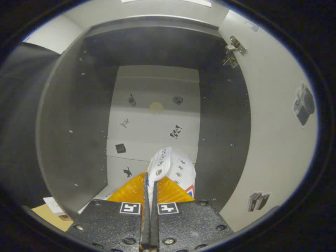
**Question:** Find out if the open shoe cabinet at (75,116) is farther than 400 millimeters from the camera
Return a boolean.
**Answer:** false

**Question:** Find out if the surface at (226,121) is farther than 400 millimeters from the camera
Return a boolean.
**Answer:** false

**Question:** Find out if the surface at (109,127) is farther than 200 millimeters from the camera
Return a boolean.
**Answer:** true

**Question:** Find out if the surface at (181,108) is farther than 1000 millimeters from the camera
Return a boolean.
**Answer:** false

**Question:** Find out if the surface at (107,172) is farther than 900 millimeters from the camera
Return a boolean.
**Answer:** false

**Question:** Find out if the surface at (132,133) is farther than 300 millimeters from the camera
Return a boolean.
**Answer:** true

